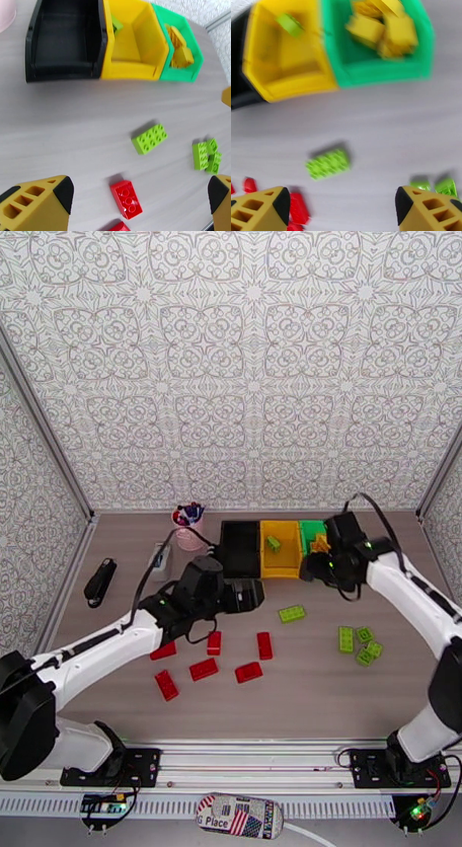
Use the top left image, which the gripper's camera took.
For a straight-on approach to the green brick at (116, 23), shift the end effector 38mm to the left and 112mm up.
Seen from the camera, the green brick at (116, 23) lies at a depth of 284mm.
